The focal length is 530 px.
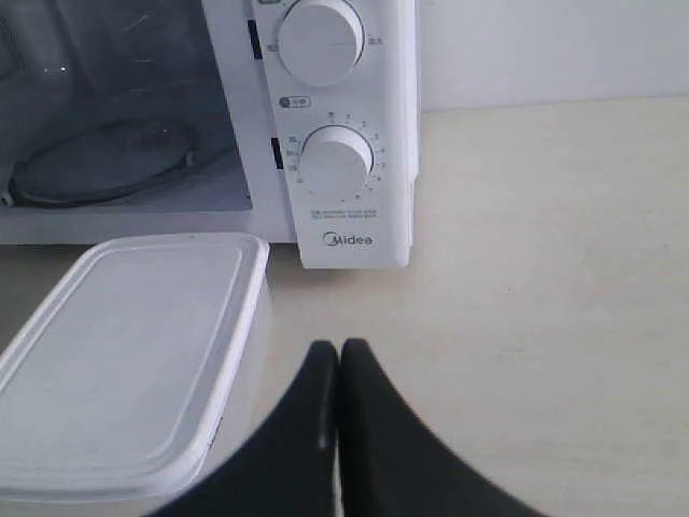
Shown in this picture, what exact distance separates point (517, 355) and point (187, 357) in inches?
7.70

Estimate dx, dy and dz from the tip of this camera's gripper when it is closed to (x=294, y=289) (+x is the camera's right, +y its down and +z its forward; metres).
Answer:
(-0.037, 0.008, 0.289)

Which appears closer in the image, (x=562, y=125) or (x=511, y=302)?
(x=511, y=302)

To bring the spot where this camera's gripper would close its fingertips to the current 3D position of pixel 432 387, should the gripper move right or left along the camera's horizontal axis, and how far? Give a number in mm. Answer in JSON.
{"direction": "right", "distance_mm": 54}

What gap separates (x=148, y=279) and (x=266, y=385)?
0.10 m

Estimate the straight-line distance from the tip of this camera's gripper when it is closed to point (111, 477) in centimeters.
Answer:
16.0

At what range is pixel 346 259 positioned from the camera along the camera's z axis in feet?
1.27

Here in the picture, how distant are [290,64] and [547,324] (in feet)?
0.75

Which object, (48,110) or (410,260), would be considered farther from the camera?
(48,110)

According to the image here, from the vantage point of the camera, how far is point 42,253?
0.49 meters

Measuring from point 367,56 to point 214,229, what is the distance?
0.663 feet

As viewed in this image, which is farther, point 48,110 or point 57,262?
point 48,110

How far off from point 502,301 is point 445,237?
0.08 m

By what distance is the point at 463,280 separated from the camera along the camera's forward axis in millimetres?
391

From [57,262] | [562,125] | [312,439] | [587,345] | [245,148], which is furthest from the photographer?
[562,125]

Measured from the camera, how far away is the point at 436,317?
365 mm

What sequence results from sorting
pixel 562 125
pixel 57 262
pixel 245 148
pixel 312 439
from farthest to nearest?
pixel 562 125, pixel 57 262, pixel 245 148, pixel 312 439

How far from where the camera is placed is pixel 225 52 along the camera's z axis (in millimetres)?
331

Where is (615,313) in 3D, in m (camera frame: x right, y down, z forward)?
(0.176, 0.050, 0.345)

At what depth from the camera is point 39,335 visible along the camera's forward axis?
0.31 m

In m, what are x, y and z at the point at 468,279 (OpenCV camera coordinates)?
(0.093, 0.031, 0.391)

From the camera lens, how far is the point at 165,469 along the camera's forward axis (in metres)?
0.23

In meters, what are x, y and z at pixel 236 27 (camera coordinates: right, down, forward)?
(-0.063, -0.124, 0.317)

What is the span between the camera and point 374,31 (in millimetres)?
288

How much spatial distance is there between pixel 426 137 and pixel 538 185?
0.498 feet

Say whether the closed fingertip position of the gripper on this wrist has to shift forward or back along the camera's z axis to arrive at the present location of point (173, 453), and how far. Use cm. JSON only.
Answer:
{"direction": "forward", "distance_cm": 11.2}

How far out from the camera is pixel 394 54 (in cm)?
29.8
